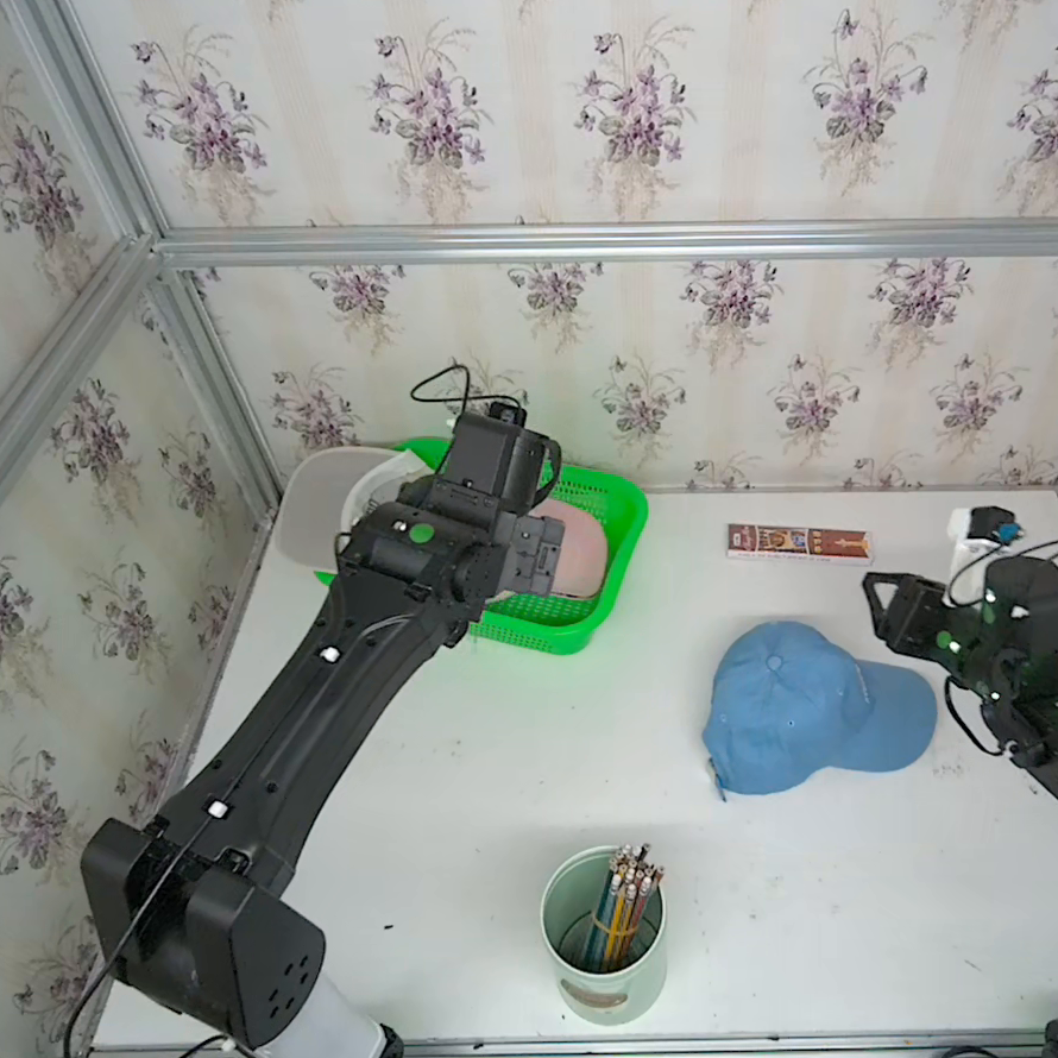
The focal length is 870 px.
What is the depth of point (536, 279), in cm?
103.4
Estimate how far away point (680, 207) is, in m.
0.970
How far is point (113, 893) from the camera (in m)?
0.417
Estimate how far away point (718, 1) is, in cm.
81.9
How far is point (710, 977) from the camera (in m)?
0.822
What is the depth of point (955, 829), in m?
0.932
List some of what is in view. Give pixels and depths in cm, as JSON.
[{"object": "coloured pencils bundle", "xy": [635, 875], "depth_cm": 69.9}, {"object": "green pencil cup", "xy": [615, 997], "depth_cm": 72.5}]
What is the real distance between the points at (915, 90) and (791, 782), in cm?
71.9
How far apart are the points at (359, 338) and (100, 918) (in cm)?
81.0
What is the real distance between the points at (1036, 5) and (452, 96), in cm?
57.2
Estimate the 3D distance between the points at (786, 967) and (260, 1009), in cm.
52.5
